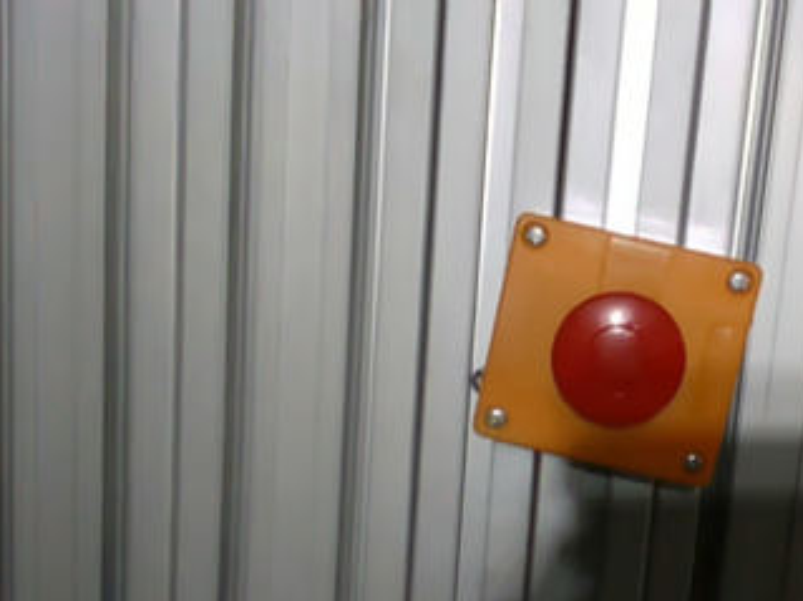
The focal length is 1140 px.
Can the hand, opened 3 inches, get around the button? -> Yes.
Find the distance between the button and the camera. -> 13.1 inches.
